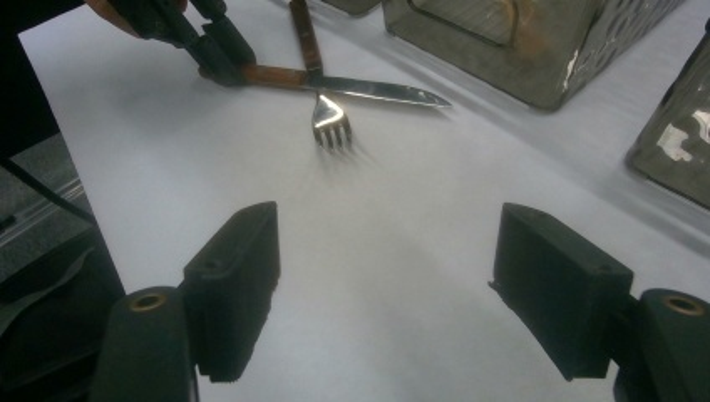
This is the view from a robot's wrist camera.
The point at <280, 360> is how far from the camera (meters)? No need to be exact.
0.17 m
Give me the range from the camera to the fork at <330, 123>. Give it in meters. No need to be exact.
0.24 m
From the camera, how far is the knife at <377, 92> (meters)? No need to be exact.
0.25 m
